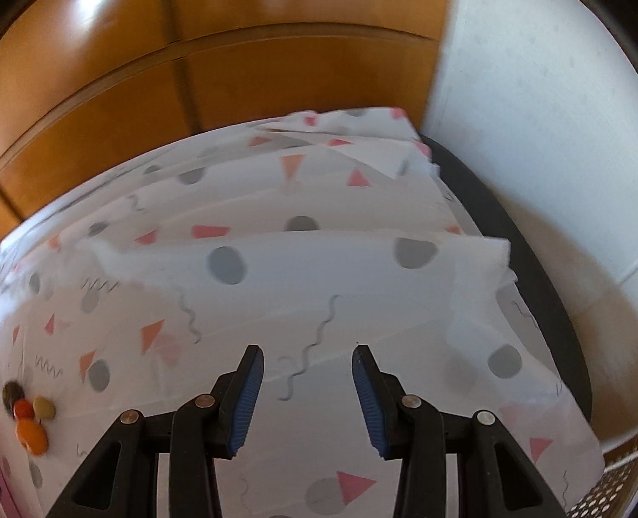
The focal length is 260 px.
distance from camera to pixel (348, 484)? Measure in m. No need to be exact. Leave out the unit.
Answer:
0.13
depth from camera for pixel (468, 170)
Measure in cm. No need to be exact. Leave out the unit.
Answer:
34
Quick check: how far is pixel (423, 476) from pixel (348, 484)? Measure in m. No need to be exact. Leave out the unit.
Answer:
0.13
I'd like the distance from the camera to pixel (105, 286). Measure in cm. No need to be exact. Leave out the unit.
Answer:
20
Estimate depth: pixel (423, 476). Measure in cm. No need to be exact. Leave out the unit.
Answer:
4
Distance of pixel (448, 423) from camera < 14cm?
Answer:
yes
